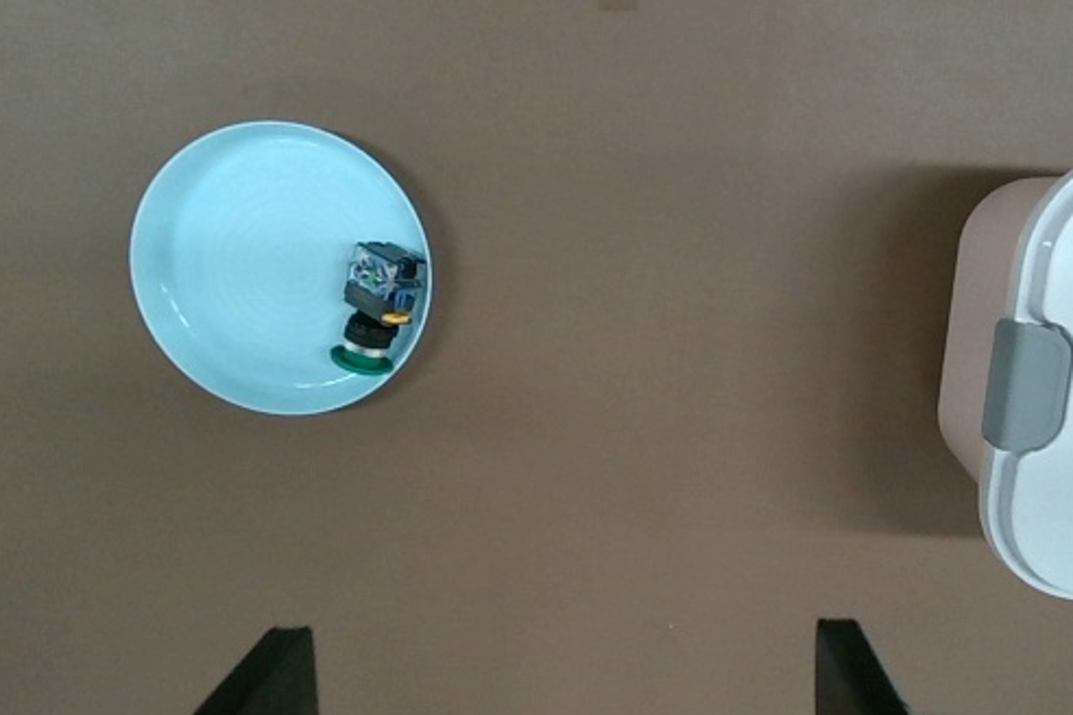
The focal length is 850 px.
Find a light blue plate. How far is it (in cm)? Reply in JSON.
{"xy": [251, 221], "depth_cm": 53.0}
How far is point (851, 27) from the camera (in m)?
0.516
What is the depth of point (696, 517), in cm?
58.5
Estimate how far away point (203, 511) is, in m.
0.574
